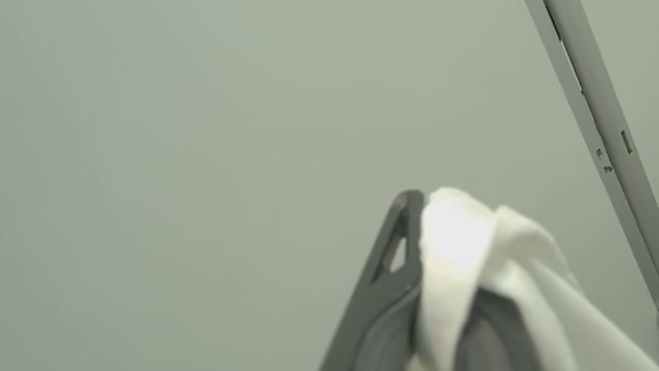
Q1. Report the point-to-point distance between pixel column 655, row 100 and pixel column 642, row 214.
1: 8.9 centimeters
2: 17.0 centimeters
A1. 2

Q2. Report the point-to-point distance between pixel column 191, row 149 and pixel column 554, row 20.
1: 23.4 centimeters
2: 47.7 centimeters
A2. 2

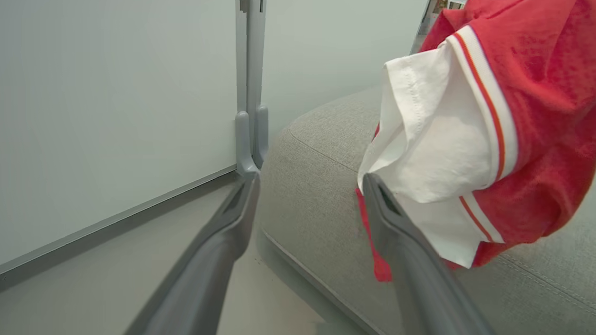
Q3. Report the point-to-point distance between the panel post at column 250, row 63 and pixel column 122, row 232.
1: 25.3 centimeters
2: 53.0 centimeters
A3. 2

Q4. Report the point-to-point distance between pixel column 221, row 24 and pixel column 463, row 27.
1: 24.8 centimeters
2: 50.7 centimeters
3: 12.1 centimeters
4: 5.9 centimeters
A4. 2

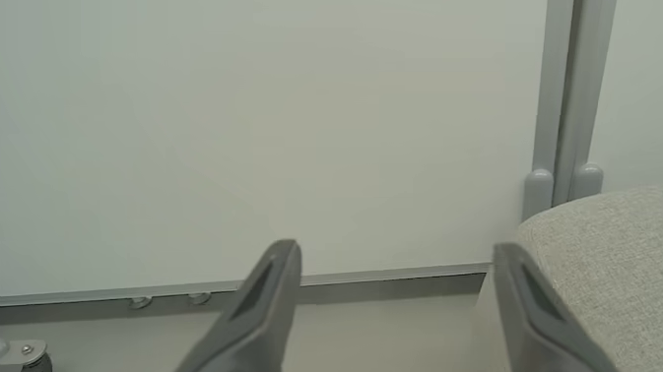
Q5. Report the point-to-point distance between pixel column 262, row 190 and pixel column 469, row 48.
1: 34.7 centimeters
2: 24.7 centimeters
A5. 1

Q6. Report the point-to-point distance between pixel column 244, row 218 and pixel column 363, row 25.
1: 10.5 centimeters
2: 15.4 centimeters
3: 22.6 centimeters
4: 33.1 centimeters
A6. 4

